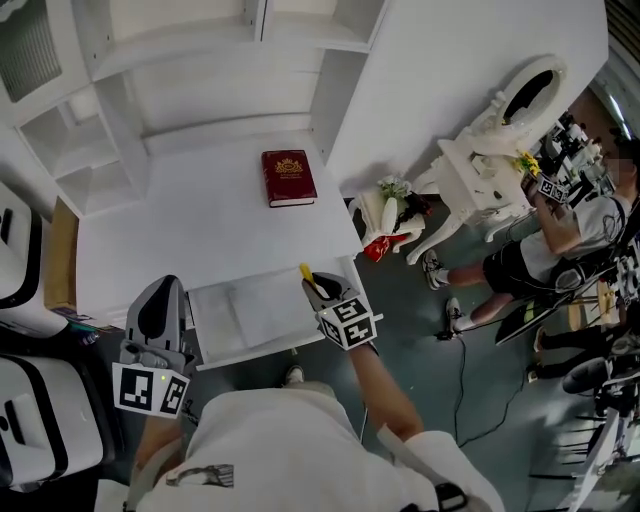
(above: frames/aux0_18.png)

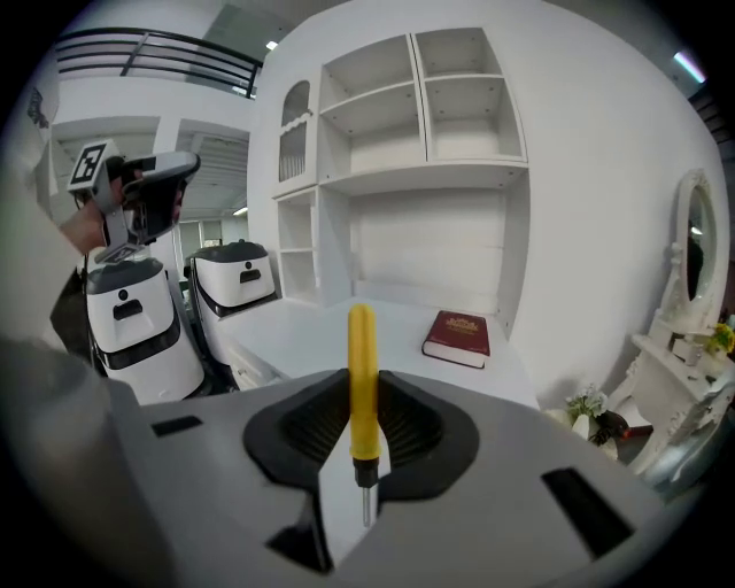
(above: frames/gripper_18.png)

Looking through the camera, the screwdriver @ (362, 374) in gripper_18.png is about 104 mm away.
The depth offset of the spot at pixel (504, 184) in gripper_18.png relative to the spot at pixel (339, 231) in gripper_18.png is -291 mm.
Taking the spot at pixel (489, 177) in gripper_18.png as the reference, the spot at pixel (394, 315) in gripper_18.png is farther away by 246 mm.
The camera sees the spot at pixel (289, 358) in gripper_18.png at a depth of 401 mm.
